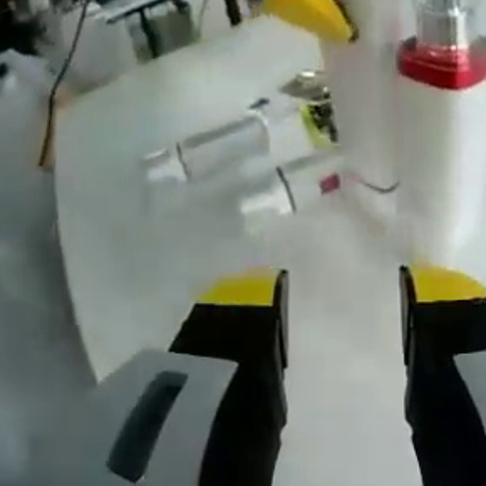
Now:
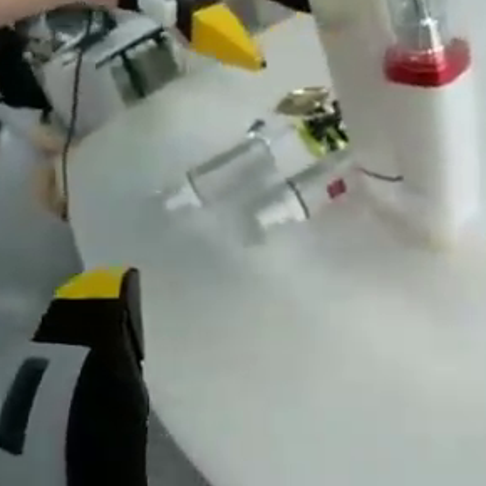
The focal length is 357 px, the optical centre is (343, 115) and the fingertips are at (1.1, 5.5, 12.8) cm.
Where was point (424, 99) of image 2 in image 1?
[438, 102]
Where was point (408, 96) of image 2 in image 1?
[420, 96]
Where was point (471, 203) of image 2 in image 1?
[470, 222]
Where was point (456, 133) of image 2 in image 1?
[467, 143]
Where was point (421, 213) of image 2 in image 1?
[414, 226]
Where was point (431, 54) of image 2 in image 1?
[454, 51]
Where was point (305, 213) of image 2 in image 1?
[292, 206]
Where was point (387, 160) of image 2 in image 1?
[385, 165]
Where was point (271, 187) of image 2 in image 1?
[260, 172]
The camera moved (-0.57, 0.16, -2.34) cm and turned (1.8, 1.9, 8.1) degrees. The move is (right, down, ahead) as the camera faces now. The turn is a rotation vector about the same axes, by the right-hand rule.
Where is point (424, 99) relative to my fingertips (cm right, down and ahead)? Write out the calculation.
Same point in image 1: (438, 102)
Lens distortion: small
Without the rotation = (438, 102) rotated by (-1.8, -1.9, -8.1) degrees = (423, 101)
Shift in y = 101 - 99 = 2 px, too small to triangulate
Estimated depth ≈ 16.5 cm
Right of the camera = (x - centre x) × depth / focal length = (424 - 343) × 16.5 / 357 = 3.7 cm
Down from the camera = (y - centre y) × depth / focal length = (99 - 115) × 16.5 / 357 = -0.7 cm
Offset = (right, down, depth) - fingertips = (3.7, -0.7, 16.5) - (1.1, 5.5, 12.8) = (2.6, -6.2, 3.7) cm
Is that point where the fingertips would close? no
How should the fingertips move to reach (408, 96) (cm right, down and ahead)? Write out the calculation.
Same point in image 1: (420, 96)
Lens distortion: small
Without the rotation = (420, 96) rotated by (-1.8, -1.9, -8.1) degrees = (405, 98)
Shift in x = 405 - 408 = -3 px, too small to triangulate
Estimated depth ≈ 17.0 cm
Right of the camera = (x - centre x) × depth / focal length = (408 - 343) × 17.0 / 357 = 3.1 cm
Down from the camera = (y - centre y) × depth / focal length = (96 - 115) × 17.0 / 357 = -0.9 cm
Offset = (right, down, depth) - fingertips = (3.1, -0.9, 17.0) - (1.1, 5.5, 12.8) = (2.0, -6.4, 4.2) cm
Is that point where the fingertips would close? no
